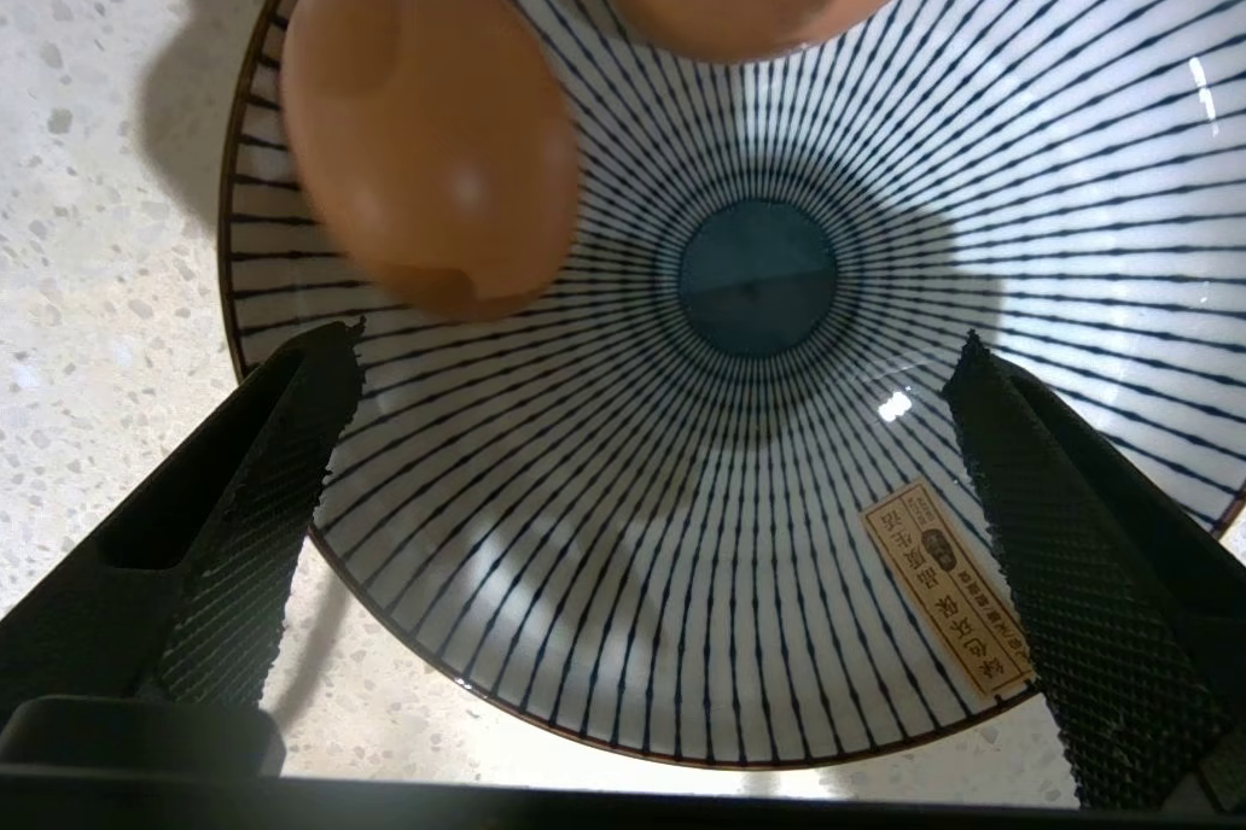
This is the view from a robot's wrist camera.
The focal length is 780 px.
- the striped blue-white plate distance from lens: 0.141 m
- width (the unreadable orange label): 0.013 m
